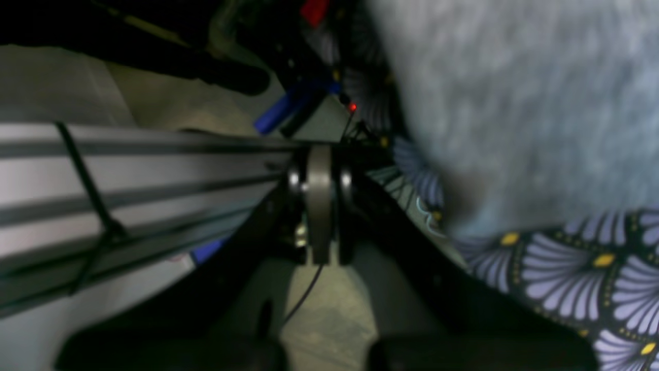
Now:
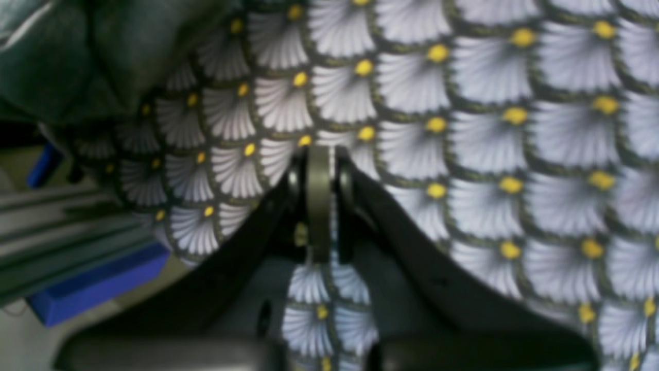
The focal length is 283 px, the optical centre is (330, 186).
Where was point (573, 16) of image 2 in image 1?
out of view
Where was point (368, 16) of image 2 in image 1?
out of view
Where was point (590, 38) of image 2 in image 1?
out of view
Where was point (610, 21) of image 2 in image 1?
out of view
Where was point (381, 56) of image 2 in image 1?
out of view
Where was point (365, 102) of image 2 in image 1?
out of view
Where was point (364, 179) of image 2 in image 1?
on the gripper
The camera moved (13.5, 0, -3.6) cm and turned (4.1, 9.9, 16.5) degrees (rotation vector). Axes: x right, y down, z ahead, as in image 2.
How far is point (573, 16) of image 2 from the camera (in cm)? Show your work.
Match in image 1: out of view, so can't triangulate
Depth by eye ≈ 9.6 cm
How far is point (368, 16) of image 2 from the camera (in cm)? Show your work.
Match in image 1: out of view, so can't triangulate
Depth by eye ≈ 11.1 cm
